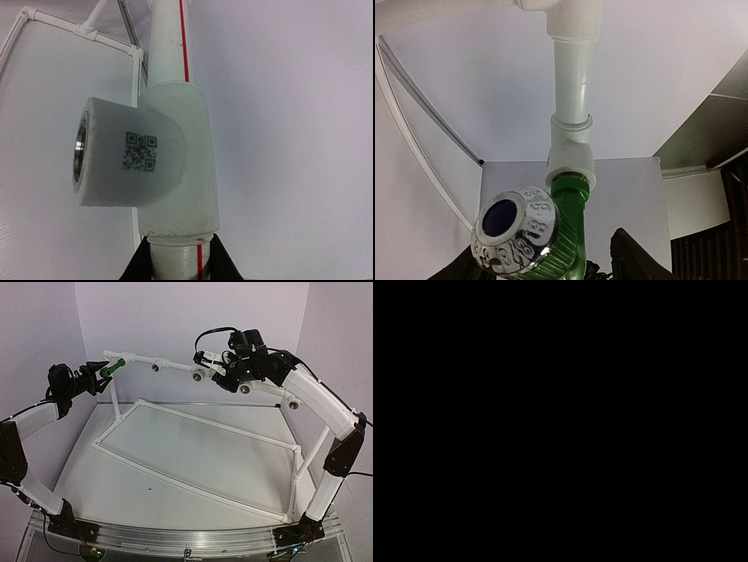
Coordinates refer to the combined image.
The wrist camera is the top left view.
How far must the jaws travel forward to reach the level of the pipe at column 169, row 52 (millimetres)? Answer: 40 mm in the pointing direction.
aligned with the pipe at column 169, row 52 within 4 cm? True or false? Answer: false
